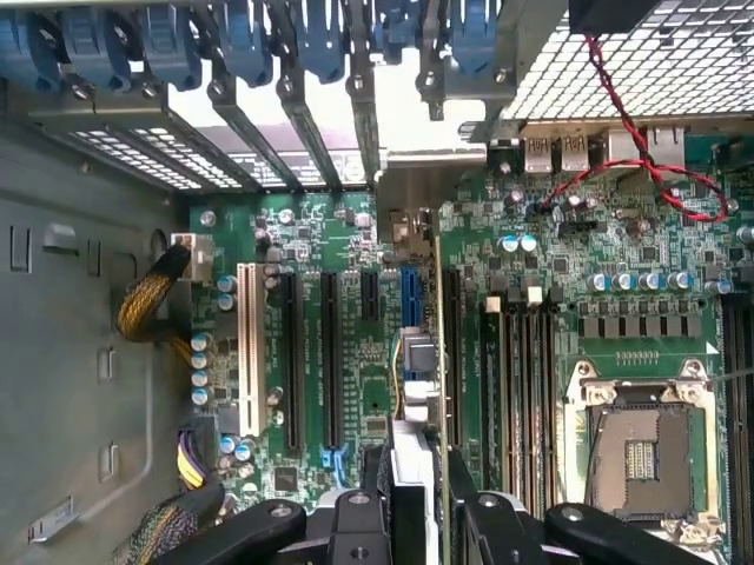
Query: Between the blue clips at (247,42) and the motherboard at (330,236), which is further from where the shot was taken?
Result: The motherboard
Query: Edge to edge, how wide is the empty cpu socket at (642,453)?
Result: 1.9 inches
